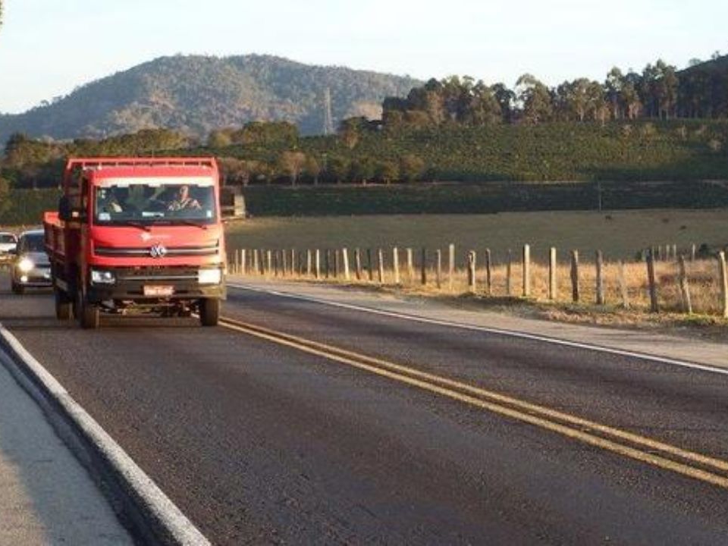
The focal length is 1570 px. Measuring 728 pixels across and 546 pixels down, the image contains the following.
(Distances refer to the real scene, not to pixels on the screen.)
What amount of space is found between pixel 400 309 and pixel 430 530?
72.0 ft

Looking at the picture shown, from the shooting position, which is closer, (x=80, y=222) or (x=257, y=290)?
(x=80, y=222)

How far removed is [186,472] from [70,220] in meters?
13.9

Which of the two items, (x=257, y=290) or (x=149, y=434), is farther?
(x=257, y=290)

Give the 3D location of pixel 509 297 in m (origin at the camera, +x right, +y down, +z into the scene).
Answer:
(2.99, 0.50, 32.11)

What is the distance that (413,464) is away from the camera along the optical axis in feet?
34.5

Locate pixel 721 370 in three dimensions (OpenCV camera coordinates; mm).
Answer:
(3832, 1045, 16759)

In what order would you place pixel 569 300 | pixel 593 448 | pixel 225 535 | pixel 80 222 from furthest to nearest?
pixel 569 300 → pixel 80 222 → pixel 593 448 → pixel 225 535

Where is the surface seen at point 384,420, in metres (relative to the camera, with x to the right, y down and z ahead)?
(0.16, 1.19, 12.71)

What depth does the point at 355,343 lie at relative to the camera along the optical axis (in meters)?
20.6

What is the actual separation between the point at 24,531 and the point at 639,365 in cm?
1010

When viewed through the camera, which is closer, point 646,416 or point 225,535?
point 225,535

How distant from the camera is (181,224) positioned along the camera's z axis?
2285 cm

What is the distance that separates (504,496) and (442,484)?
0.56m

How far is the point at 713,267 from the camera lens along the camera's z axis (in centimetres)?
4740

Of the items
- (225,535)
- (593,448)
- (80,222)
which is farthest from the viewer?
(80,222)

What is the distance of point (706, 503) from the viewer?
9019mm

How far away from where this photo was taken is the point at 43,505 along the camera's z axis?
9.31 metres

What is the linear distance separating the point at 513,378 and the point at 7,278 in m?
32.4

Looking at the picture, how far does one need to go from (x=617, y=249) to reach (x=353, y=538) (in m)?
71.4

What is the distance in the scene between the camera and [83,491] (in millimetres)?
9769

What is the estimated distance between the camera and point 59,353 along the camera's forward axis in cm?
1945

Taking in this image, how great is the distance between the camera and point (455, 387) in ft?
49.5
